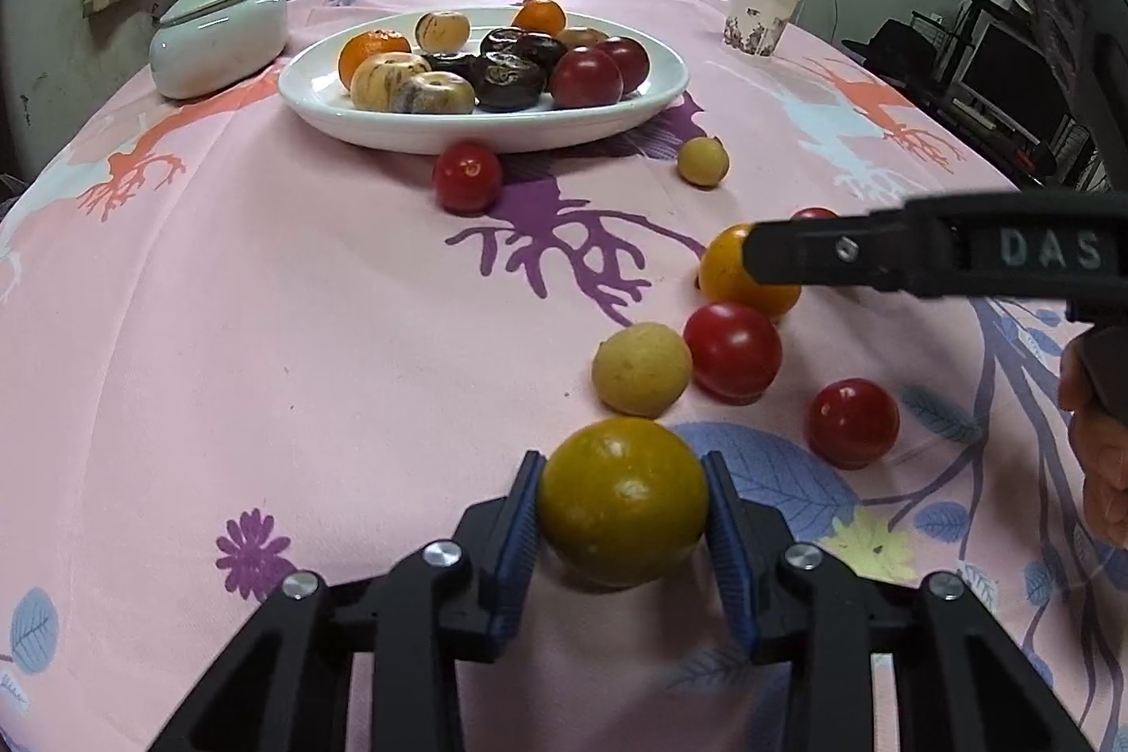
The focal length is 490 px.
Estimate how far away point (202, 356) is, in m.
0.122
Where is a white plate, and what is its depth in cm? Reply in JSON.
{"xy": [310, 83], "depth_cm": 22.3}
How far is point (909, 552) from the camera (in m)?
0.125
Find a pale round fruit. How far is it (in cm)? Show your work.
Pixel: (641, 370)
Edges: (593, 361), (690, 376)
Apparent size = √((690 - 593)² + (376 - 361)²) = 98 px
Actual size ≈ 2.8 cm
Depth = focal length · actual size / apparent size = 490 · 2.8 / 98 = 14.0 cm
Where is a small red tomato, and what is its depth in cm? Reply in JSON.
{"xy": [852, 421], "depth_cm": 13.4}
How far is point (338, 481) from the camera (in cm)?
11.2
